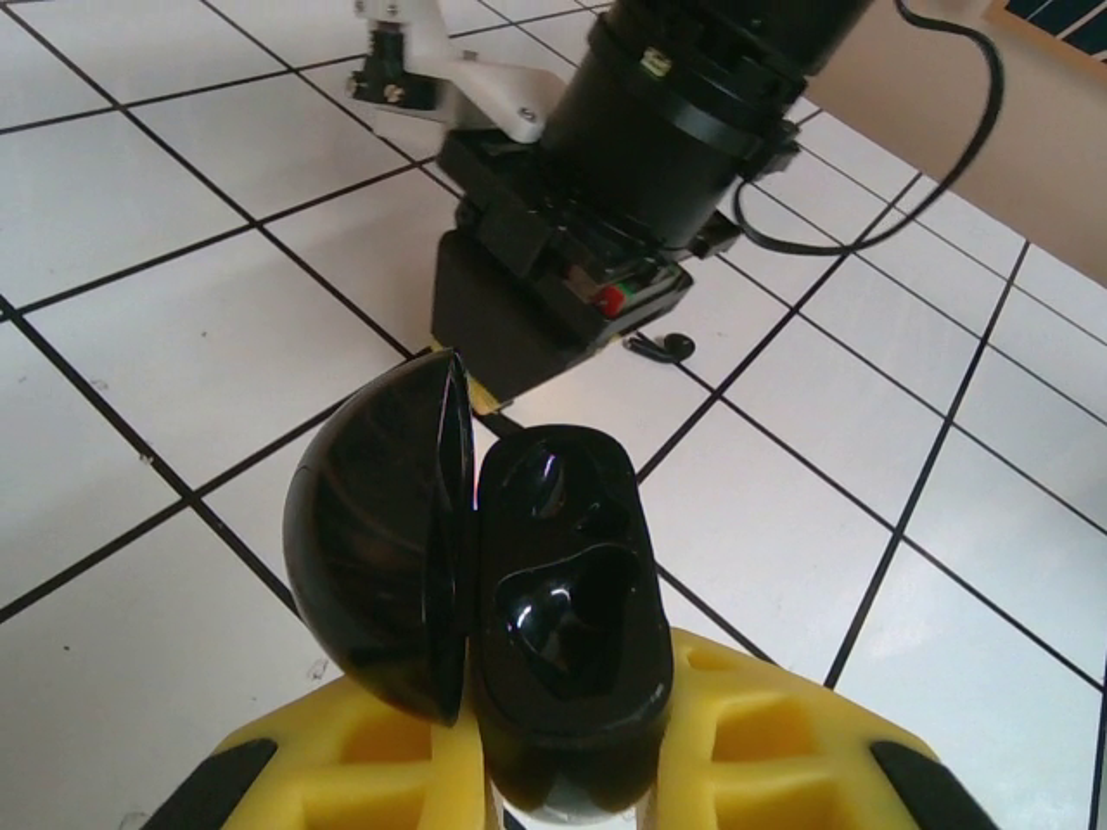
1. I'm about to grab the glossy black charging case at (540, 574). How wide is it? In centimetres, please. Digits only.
4.4
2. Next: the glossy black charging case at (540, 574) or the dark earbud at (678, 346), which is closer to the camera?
glossy black charging case
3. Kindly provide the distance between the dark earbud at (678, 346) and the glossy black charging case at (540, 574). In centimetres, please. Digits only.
26.0
